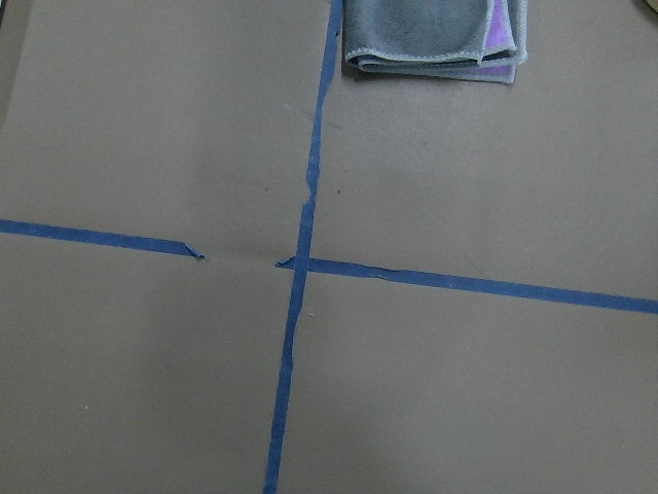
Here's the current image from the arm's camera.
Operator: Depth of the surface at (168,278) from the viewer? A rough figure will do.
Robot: Maybe 36 cm.
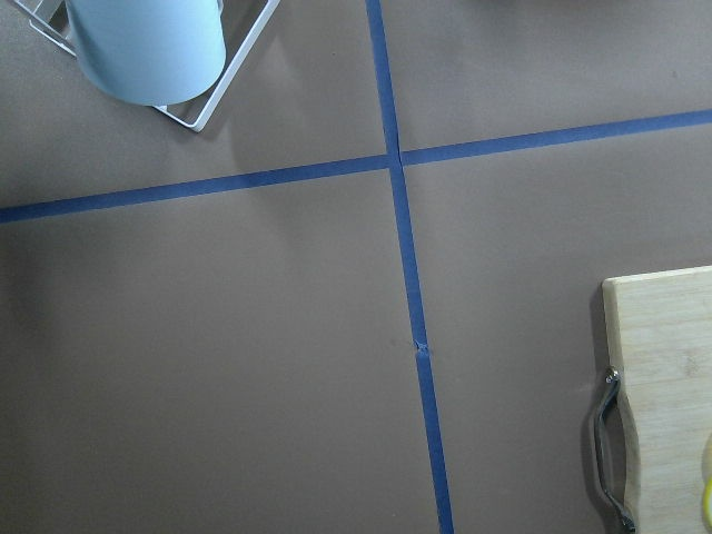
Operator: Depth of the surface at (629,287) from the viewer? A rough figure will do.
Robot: Maybe 35 cm.
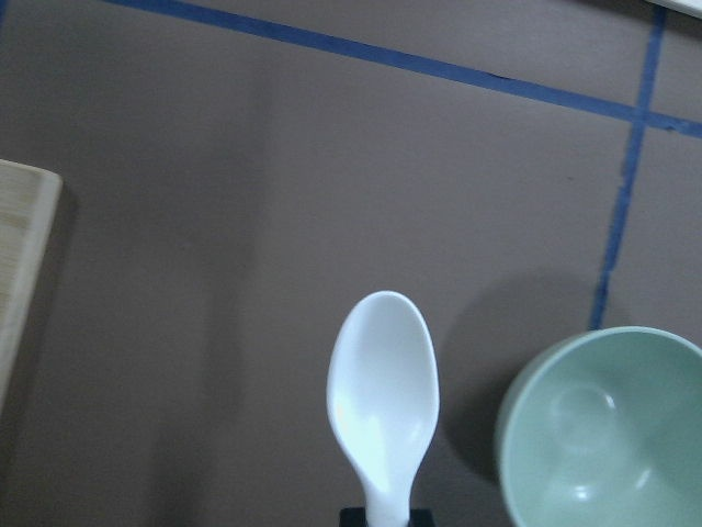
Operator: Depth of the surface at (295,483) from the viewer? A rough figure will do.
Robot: Maybe 31 cm.
